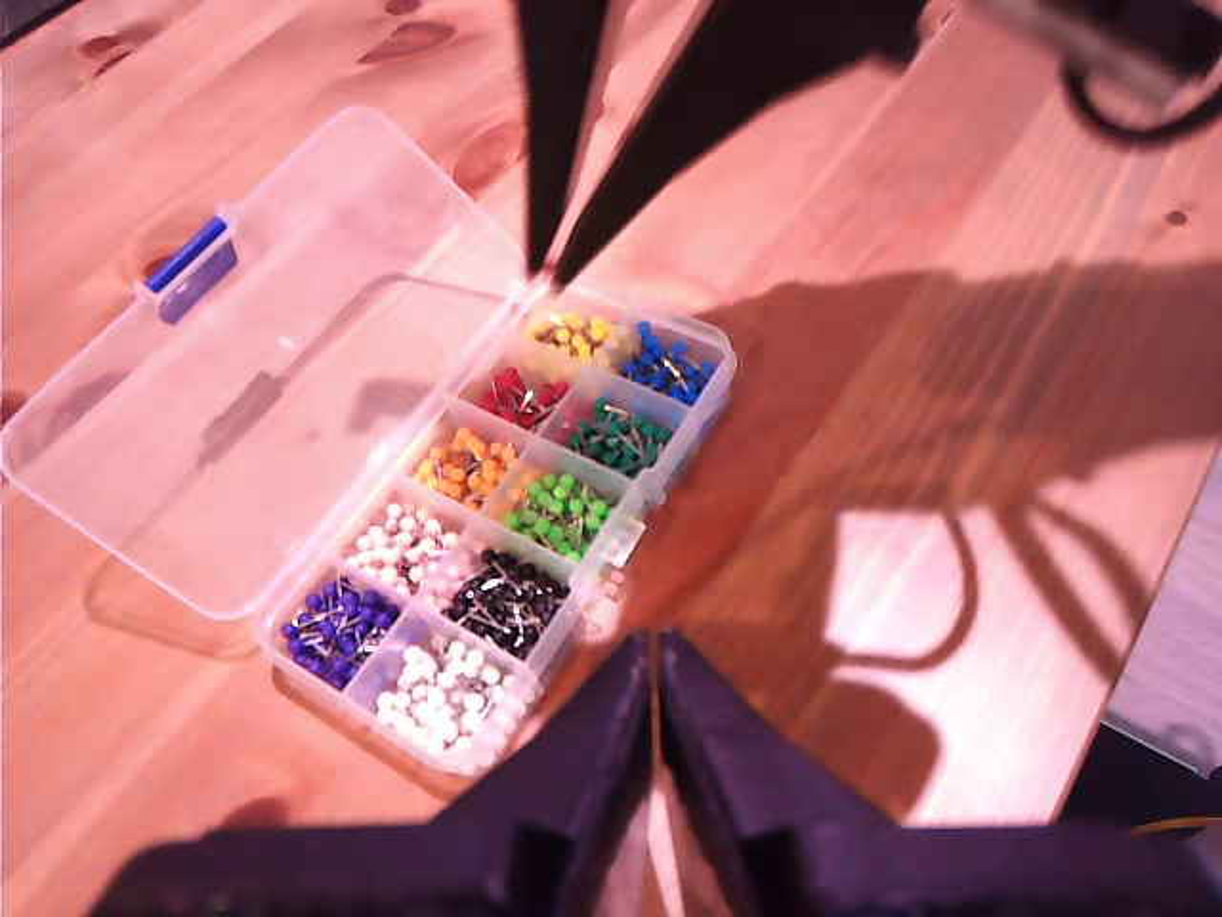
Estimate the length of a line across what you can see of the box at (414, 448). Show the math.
Actual span ≈ 12.7 cm
Endpoints: (149, 279), (606, 571)
Apparent span = √((606 − 149)² + (571 − 279)²) = 542 px
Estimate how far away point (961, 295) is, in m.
0.246
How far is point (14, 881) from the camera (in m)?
0.190
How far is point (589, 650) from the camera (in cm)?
20.4
